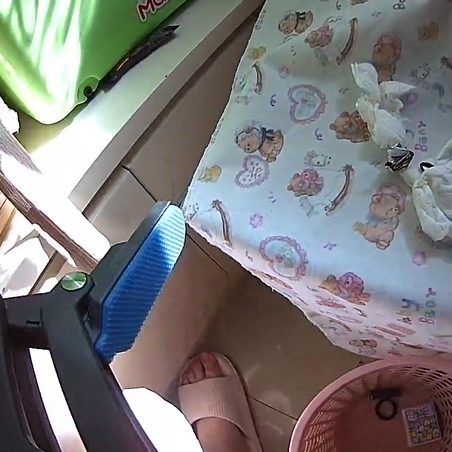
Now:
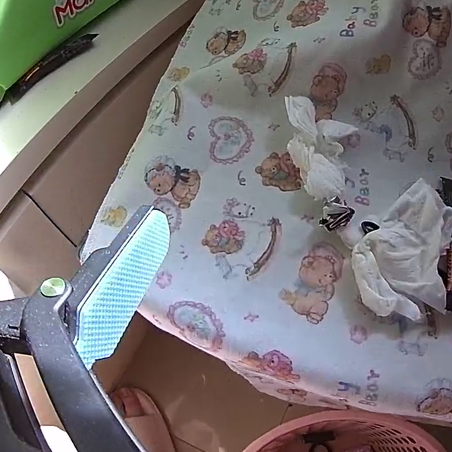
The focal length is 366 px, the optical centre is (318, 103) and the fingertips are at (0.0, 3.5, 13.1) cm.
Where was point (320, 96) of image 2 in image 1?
[381, 62]
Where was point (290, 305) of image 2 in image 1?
[362, 235]
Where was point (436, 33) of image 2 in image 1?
out of view
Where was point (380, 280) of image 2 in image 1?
[435, 209]
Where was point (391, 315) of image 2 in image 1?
[445, 239]
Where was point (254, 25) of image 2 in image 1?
[319, 6]
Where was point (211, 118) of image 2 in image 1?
[289, 87]
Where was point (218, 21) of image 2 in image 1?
[287, 4]
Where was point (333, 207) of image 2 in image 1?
[396, 150]
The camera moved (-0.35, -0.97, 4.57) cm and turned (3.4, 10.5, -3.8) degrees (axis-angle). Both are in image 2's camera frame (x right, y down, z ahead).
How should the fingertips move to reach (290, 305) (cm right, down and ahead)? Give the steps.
Match in image 1: (362, 235)
Lens distortion: too large to triangulate
Estimated depth: about 17.5 cm
Right of the camera: about -1.5 cm
Down from the camera: about 10.8 cm
From the fingertips = (right, down, depth) - fingertips = (-1.5, 10.8, 17.5) - (0.0, 3.5, 13.1) = (-1.5, 7.3, 4.4) cm
If I closed now, would that point be between the fingertips? no
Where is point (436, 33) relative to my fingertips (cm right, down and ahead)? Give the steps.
Match in image 1: out of view, so can't triangulate
Estimated depth: about 24.6 cm
Right of the camera: about 8.3 cm
Down from the camera: about -5.0 cm
From the fingertips = (right, down, depth) - fingertips = (8.3, -5.0, 24.6) - (0.0, 3.5, 13.1) = (8.3, -8.5, 11.5) cm
If I closed now, would that point be between the fingertips? no
